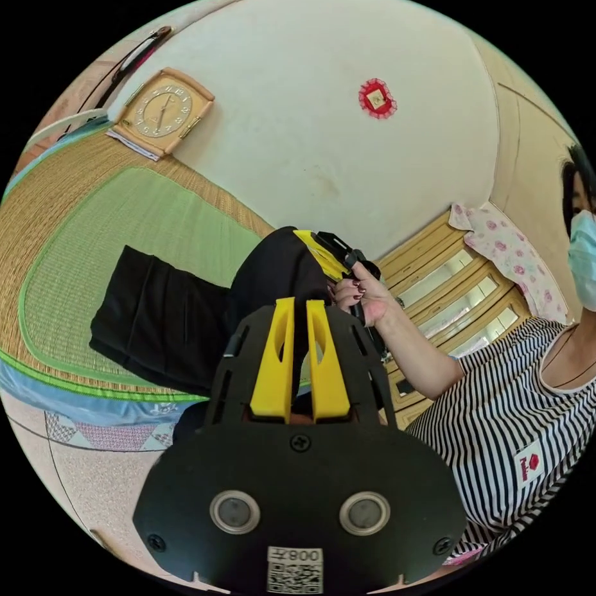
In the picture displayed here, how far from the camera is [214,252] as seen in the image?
67.5cm

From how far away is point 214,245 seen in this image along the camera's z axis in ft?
2.317

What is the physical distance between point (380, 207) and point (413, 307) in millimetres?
1231

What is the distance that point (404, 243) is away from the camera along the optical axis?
2209 mm

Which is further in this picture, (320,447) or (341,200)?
(341,200)

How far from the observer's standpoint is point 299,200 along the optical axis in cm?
135.9

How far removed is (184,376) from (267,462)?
0.374 meters

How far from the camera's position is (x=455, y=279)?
5.559 ft

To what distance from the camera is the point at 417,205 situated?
1.693m

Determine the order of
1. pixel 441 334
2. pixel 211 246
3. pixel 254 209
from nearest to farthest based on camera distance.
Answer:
1. pixel 211 246
2. pixel 254 209
3. pixel 441 334

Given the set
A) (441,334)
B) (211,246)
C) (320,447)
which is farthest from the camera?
(441,334)

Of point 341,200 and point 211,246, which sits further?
point 341,200

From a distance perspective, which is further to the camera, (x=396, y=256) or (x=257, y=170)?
(x=396, y=256)

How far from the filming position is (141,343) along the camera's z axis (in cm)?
26.5

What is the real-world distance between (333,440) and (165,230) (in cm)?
72.2

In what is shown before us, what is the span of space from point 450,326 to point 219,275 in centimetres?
229.4

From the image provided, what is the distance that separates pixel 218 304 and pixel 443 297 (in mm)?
2327

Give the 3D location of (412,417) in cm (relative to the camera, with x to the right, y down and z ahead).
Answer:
(130.6, 133.9, 151.8)

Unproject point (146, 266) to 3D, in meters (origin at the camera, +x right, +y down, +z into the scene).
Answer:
(-0.379, -0.085, 0.358)

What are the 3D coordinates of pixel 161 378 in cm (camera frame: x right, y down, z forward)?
(-26.9, 15.4, 27.3)

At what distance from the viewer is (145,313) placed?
0.306m

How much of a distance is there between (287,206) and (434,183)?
1.708 metres

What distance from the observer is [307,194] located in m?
1.338
